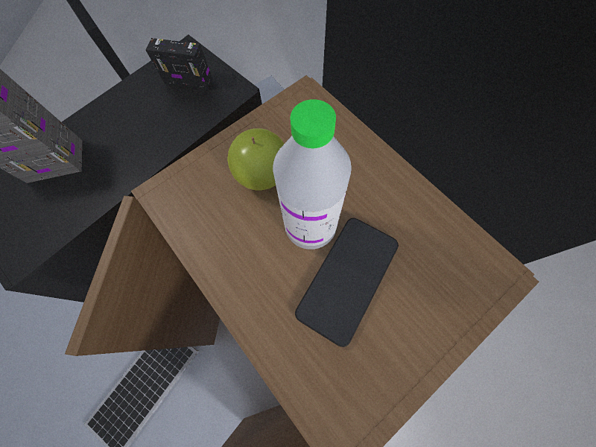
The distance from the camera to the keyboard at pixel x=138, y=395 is 31.1 in.
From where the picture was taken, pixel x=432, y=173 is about 44.7 in away.
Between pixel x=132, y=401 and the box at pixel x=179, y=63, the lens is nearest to the box at pixel x=179, y=63.
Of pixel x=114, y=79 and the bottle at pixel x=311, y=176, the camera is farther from pixel x=114, y=79.
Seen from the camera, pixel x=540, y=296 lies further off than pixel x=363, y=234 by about 43.3 in.
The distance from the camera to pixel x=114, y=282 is 15.3 in.
